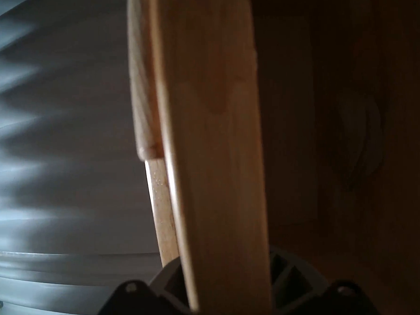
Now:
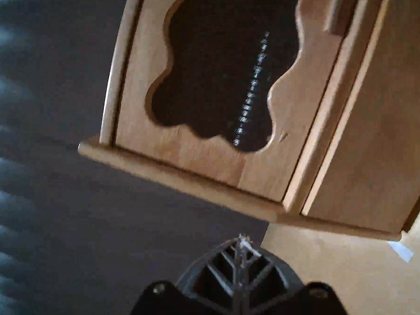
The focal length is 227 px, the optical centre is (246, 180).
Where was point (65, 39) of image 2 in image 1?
[96, 155]
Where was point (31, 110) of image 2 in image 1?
[87, 232]
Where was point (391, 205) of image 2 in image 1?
out of view
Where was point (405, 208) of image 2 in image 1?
out of view
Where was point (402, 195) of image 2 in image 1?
out of view
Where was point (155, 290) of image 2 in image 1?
on the gripper
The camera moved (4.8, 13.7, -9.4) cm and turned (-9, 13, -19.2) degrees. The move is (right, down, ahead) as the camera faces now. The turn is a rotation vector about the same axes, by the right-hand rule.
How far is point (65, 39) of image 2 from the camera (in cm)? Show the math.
In image 1: (96, 155)
Lens distortion: too large to triangulate
Depth ≈ 80.8 cm
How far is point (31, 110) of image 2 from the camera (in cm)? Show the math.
In image 1: (87, 232)
Lens distortion: too large to triangulate
Depth ≈ 87.3 cm
